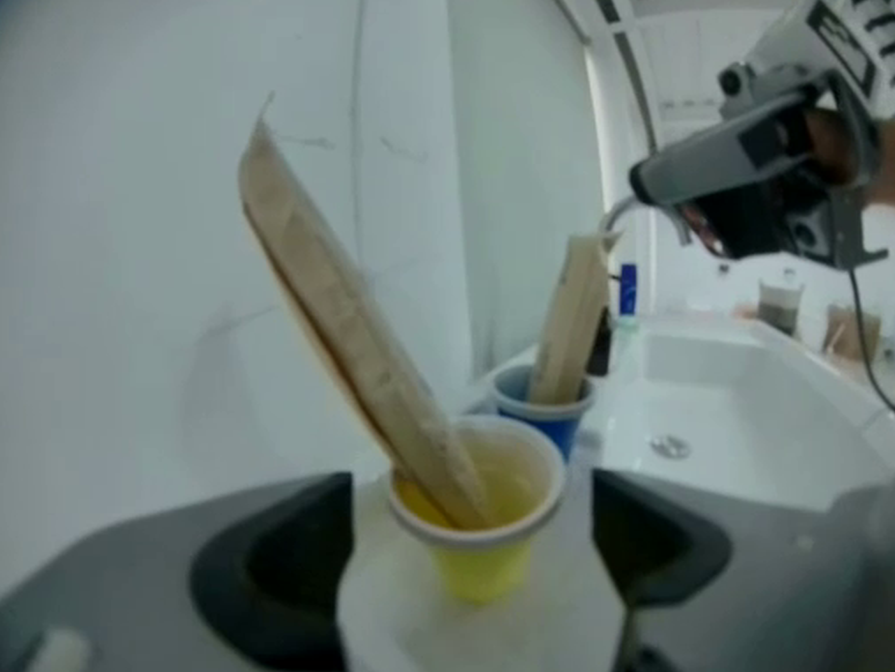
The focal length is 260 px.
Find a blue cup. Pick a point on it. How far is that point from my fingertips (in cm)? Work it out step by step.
Where the fingertips would meet: at (495, 465), depth ≈ 11.0 cm
Blue cup: at (557, 424), depth ≈ 16.1 cm
Ahead = object depth − fingertip depth = 16.1 − 11.0 = 5.1 cm
Right of the fingertips ≈ 4.3 cm
Down from the fingertips ≈ -0.2 cm
Total distance = √(ahead² + right² + down²) = √(5.1² + 4.3² + (-0.2)²) = 6.7 cm
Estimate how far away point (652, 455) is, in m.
0.37
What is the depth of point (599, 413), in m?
0.26
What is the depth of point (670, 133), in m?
2.31
